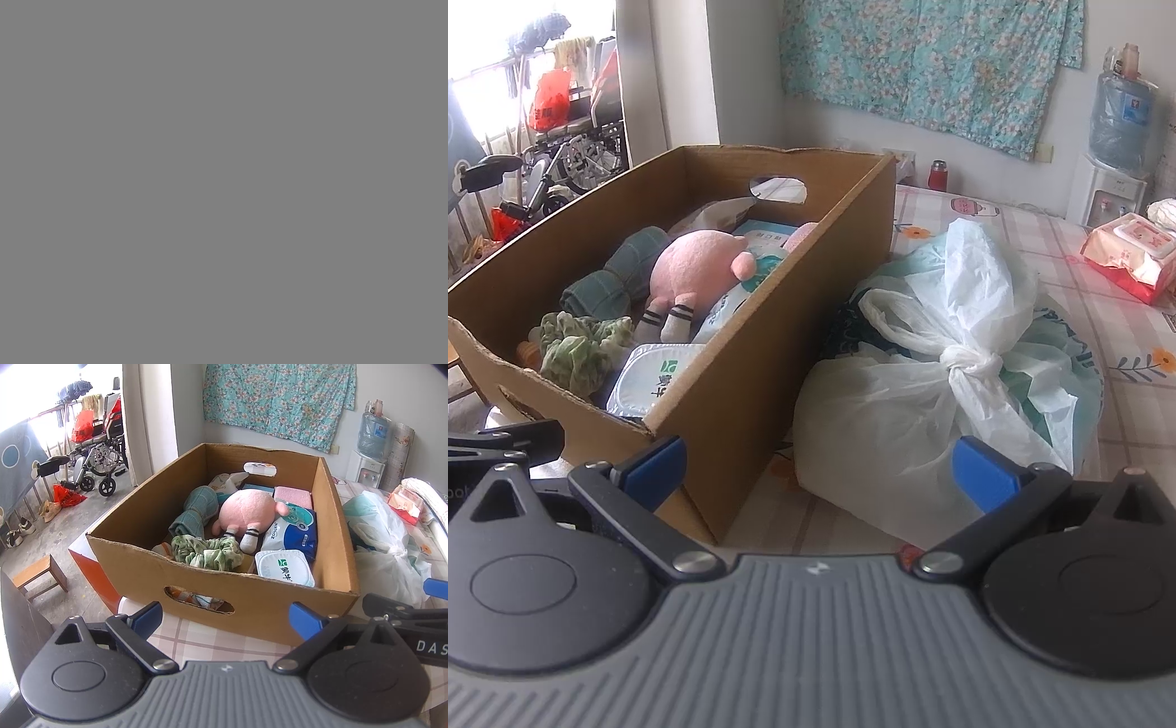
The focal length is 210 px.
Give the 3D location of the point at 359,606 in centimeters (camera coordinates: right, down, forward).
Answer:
(18.6, 7.2, 24.2)

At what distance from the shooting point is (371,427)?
119.3 cm

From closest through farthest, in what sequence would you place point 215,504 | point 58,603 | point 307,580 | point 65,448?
point 307,580 < point 215,504 < point 58,603 < point 65,448

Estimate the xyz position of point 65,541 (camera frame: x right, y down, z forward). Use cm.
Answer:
(-118.7, -9.5, 120.7)

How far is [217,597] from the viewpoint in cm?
19.9

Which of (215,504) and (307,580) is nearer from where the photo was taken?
(307,580)

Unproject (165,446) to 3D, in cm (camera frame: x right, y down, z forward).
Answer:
(-53.4, -96.8, 162.5)

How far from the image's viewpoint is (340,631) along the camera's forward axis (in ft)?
0.246

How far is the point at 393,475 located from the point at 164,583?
2.187 m

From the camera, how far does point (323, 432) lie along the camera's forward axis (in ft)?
5.176

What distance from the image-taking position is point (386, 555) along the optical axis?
9.00 inches

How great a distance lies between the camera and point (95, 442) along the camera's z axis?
5.215ft

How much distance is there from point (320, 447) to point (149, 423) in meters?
1.607

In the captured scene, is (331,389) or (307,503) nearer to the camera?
(307,503)

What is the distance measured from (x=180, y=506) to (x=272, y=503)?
18.7 centimetres

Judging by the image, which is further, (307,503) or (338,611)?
(307,503)

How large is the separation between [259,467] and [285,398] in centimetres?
168.2

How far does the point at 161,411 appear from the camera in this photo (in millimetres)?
1400

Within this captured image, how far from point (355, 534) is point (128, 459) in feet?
6.506

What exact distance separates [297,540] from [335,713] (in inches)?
11.48

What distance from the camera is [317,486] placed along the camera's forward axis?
398 mm

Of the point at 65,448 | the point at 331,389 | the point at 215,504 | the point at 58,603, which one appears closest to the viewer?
the point at 215,504

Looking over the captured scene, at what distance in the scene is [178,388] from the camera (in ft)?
4.273
